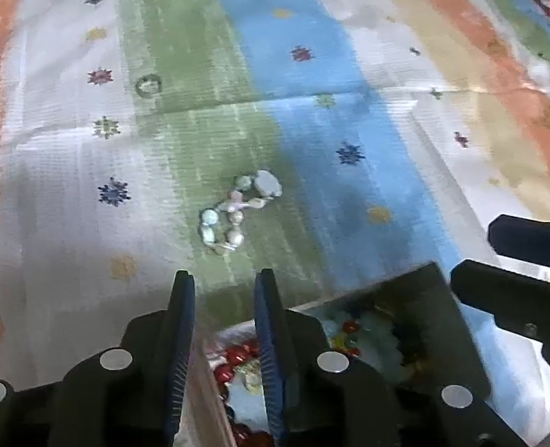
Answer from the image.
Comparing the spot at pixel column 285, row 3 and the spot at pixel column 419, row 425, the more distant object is the spot at pixel column 285, row 3.
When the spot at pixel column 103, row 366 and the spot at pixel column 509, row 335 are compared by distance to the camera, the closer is the spot at pixel column 103, row 366.
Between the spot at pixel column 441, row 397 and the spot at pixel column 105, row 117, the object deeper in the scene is the spot at pixel column 105, row 117.
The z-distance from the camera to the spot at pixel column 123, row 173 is 11 inches.
